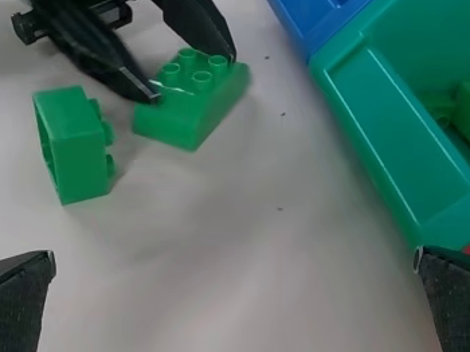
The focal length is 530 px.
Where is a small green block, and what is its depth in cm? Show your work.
Position in the image: (200, 86)
Edges: (158, 78), (222, 119)
Apparent size = sqrt((222 - 158)**2 + (119 - 78)**2) = 76 px
True size ~ 3.6 cm
Depth = focal length * true size / apparent size = 530 * 3.6 / 76 = 25.1 cm
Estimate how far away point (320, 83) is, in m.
0.239
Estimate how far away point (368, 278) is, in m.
0.199
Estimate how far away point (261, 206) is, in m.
0.223
